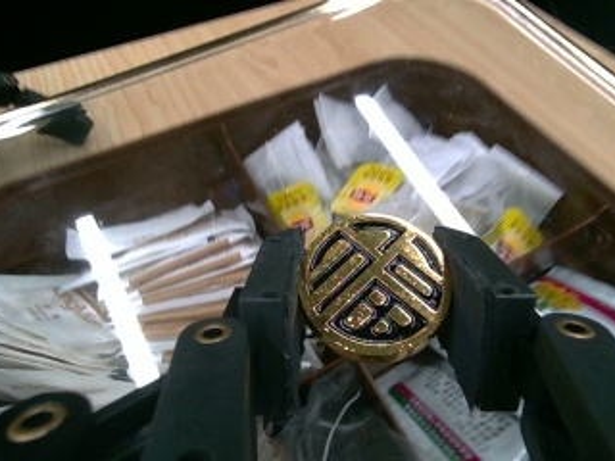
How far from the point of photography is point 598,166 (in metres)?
0.256

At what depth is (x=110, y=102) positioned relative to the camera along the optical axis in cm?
30.6

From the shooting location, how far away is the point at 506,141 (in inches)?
7.83

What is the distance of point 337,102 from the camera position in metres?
0.218

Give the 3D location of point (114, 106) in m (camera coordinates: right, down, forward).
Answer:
(-0.136, -0.088, 0.304)

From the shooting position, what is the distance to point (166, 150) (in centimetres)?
19.8

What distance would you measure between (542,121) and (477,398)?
0.877 feet

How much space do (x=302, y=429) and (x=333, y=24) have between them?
0.335 m

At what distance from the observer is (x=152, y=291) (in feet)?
0.569

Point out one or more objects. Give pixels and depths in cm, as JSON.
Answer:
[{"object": "round gold-and-black coin", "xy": [373, 287], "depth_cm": 8.9}]

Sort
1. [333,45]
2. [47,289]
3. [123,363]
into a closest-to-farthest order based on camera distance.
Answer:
1. [123,363]
2. [47,289]
3. [333,45]

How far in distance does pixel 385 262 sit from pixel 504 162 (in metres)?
0.133

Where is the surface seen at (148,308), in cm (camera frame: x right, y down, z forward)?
(-6.1, 3.0, 16.5)

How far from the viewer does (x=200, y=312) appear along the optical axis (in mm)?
158

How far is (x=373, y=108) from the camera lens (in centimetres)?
22.6

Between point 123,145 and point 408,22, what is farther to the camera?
point 408,22

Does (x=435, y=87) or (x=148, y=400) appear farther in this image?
(x=435, y=87)

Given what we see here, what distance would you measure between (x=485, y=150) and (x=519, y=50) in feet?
0.647
